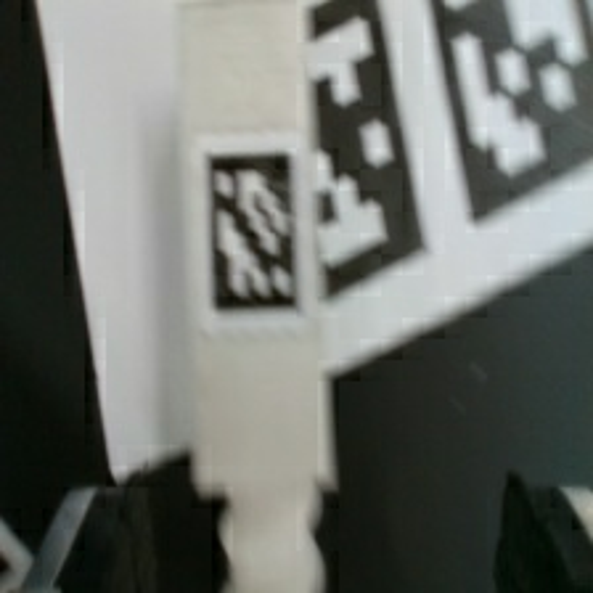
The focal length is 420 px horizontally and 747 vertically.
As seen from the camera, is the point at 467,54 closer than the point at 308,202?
No

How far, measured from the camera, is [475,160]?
0.126 m

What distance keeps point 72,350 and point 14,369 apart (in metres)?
0.018

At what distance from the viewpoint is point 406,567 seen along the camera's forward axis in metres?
0.123

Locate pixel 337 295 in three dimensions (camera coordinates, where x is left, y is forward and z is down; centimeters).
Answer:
(-1.1, 12.5, 0.1)

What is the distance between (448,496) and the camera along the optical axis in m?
0.123

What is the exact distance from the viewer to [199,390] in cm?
9.4

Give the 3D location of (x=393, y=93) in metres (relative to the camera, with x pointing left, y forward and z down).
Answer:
(-0.028, 0.126, -0.034)

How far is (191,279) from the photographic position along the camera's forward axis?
0.095m

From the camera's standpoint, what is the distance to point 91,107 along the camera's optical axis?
12.7cm

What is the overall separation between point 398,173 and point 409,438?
4.5 centimetres

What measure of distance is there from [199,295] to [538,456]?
3.96 inches

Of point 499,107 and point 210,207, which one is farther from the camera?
point 499,107

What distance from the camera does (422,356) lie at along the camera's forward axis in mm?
124

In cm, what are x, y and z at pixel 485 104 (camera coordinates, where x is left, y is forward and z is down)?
(-5.6, 12.6, -3.2)

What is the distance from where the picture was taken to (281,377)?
0.308ft

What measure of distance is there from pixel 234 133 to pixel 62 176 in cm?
6.4

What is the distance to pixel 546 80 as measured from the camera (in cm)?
12.6

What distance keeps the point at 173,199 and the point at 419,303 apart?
76 millimetres

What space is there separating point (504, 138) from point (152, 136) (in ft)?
0.347

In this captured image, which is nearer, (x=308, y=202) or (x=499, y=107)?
(x=308, y=202)
